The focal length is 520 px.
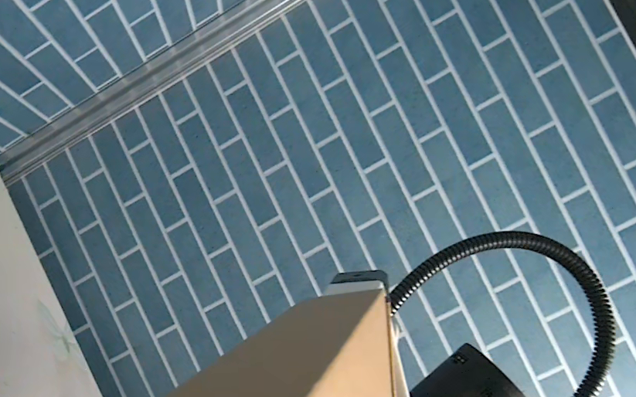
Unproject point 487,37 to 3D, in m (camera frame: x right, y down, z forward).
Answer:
(0.216, -0.194, 0.845)

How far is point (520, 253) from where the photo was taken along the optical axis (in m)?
0.802

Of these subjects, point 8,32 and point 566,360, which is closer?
point 8,32

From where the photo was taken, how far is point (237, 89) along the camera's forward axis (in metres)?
0.801

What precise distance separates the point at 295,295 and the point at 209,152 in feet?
0.775

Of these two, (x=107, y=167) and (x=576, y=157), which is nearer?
(x=107, y=167)

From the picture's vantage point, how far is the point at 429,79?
32.61 inches

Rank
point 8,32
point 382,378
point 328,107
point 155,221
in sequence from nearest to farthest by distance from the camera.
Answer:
point 382,378 < point 8,32 < point 155,221 < point 328,107

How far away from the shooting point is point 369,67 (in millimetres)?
823

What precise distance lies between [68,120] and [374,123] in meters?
0.449

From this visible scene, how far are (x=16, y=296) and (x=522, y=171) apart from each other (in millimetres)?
690

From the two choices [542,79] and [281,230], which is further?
[542,79]

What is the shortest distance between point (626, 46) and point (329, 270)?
0.475m

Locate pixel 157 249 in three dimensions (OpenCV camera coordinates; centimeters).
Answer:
(-24.3, 7.3, 75.3)

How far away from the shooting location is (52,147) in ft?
2.441

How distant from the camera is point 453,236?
0.795 m

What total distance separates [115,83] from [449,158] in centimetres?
48.9

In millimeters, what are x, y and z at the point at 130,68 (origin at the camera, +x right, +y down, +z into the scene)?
(-276, -174, 758)

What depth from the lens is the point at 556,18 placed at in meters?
0.857

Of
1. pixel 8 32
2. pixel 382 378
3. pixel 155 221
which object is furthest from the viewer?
pixel 155 221

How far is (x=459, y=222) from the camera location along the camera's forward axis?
0.800 metres

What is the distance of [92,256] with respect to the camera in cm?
74.2

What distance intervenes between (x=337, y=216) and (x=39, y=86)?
0.440 m
